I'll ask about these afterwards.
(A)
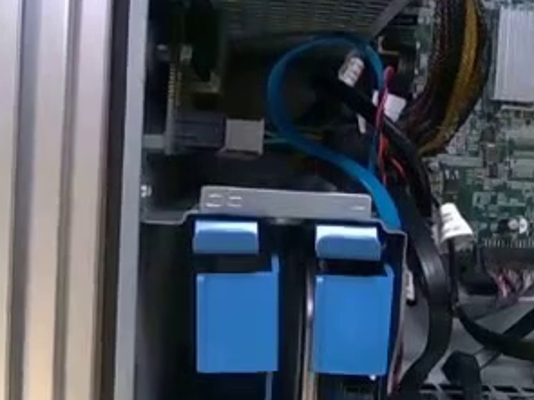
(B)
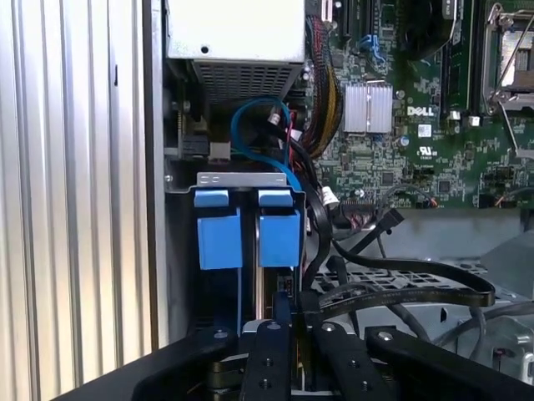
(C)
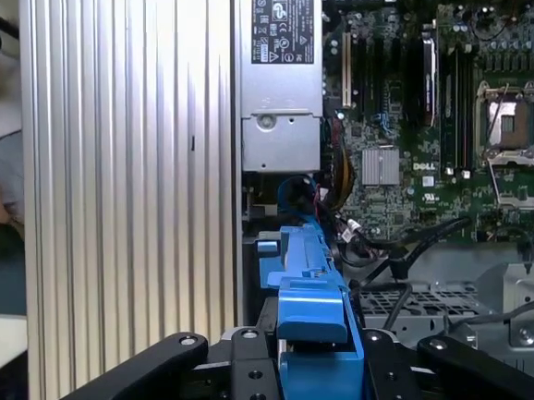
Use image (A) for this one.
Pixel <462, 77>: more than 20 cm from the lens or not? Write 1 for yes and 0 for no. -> 1
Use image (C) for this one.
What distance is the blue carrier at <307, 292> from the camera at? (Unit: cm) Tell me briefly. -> Around 11.7 cm.
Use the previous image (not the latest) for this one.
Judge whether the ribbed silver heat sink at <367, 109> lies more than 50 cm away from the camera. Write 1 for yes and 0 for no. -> 0
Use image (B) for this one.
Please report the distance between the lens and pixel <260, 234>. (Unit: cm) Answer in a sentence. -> Pixel <260, 234> sits about 16.4 cm away.
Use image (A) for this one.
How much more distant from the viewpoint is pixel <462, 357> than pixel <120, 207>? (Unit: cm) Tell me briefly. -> Close to 12.0 cm.
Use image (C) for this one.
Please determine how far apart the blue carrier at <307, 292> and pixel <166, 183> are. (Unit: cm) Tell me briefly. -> Just about 37.7 cm.
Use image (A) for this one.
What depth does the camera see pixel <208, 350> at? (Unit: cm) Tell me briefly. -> 18.4 cm, roughly.
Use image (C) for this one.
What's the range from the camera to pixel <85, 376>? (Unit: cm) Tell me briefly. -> 47.2 cm, roughly.
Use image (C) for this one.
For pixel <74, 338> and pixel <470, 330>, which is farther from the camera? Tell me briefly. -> Pixel <74, 338>, I'd say.
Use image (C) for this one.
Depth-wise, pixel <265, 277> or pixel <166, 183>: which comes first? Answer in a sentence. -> Pretty sure it's pixel <265, 277>.
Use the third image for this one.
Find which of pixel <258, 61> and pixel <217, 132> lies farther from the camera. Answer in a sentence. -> Pixel <217, 132> is more distant.
